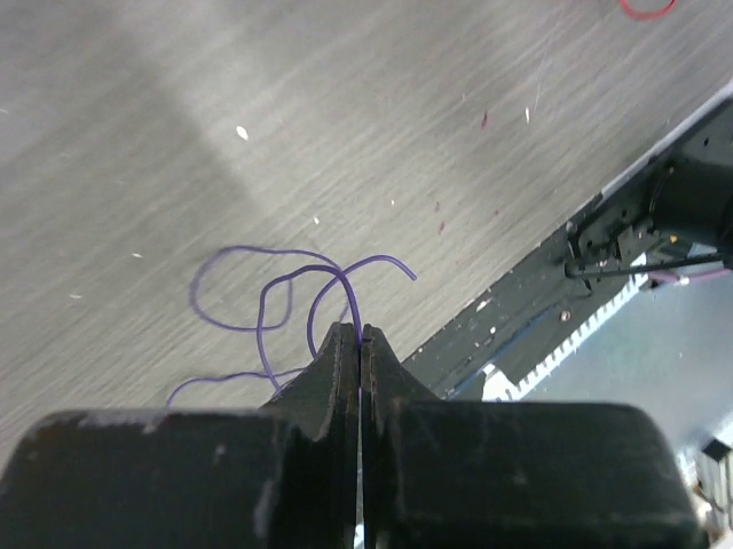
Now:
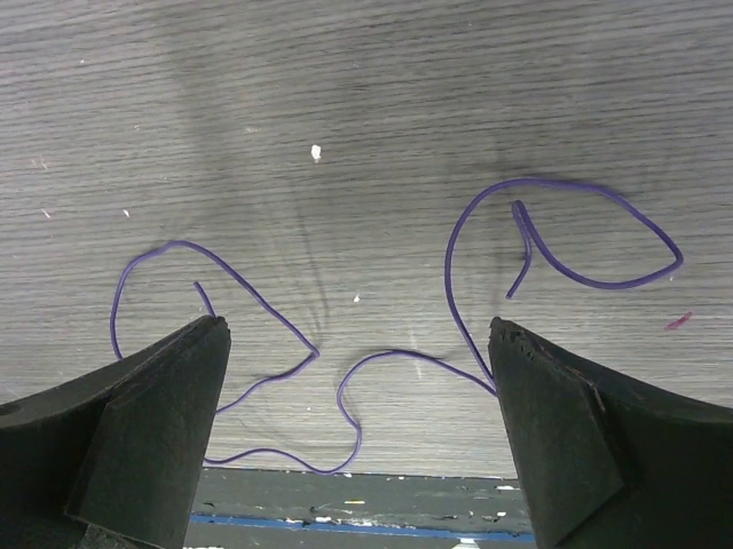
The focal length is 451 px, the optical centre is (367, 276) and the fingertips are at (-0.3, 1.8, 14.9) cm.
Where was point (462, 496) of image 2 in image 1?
[463, 335]
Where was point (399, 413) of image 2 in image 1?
[387, 293]
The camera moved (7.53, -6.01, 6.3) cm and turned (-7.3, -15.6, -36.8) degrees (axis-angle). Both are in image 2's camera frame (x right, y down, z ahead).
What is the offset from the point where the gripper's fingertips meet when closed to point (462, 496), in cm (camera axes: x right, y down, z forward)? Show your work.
In image 1: (463, 335)
Lens distortion: small
Without the rotation = (463, 335) rotated by (7.3, 15.6, 36.8) degrees = (548, 372)
Disparity in y = 372 − 496 = -124 px
Pixels from centre = 372 − 276 = 96 px
Depth = (focal length × move down − pixels from centre × move ahead) ÷ disparity = (451 × (-6.01) − 96 × 6.3) ÷ (-124) = (-2710.51 − 604.8) ÷ (-124) = -3315.31 ÷ (-124) = 26.7 cm
Right of the camera = (x − centre x) × depth ÷ focal length = (462 − 367) × 26.7 ÷ 451 = 5.6 cm
Down from the camera = (y − centre y) × depth ÷ focal length = (496 − 276) × 26.7 ÷ 451 = 13.0 cm
From the fingertips = (right, down, depth) − fingertips = (5.6, 13.0, 26.7) − (-0.3, 1.8, 14.9) = (5.9, 11.2, 11.8) cm
Is that point where the fingertips would close? no
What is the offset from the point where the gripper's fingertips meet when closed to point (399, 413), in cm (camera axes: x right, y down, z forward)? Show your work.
In image 1: (387, 293)
Lens distortion: small
Without the rotation = (387, 293) rotated by (7.3, 15.6, 36.8) degrees = (509, 287)
Disparity in y = 287 − 413 = -126 px
Pixels from centre = 287 − 276 = 11 px
Depth = (focal length × move down − pixels from centre × move ahead) ÷ disparity = (451 × (-6.01) − 11 × 6.3) ÷ (-126) = (-2710.51 − 69.3) ÷ (-126) = -2779.81 ÷ (-126) = 22.1 cm
Right of the camera = (x − centre x) × depth ÷ focal length = (399 − 367) × 22.1 ÷ 451 = 1.6 cm
Down from the camera = (y − centre y) × depth ÷ focal length = (413 − 276) × 22.1 ÷ 451 = 6.7 cm
From the fingertips = (right, down, depth) − fingertips = (1.6, 6.7, 22.1) − (-0.3, 1.8, 14.9) = (1.9, 4.9, 7.2) cm
Is that point where the fingertips would close? no
